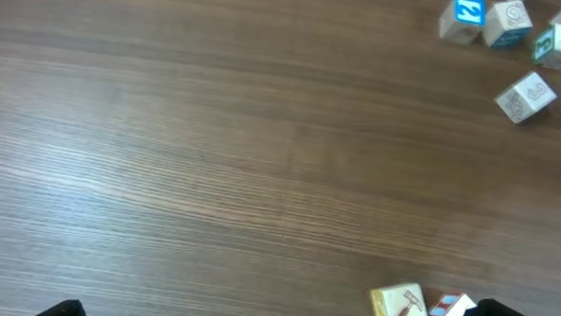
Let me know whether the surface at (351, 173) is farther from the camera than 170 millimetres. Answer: Yes
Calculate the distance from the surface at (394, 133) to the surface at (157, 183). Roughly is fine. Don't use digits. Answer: Two hundred sixteen millimetres
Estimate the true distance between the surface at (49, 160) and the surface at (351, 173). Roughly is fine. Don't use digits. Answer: Two hundred fifty-nine millimetres
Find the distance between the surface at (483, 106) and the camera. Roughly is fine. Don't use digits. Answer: Three hundred eighty-four millimetres
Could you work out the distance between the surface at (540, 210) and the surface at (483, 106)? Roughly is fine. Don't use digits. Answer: One hundred nine millimetres
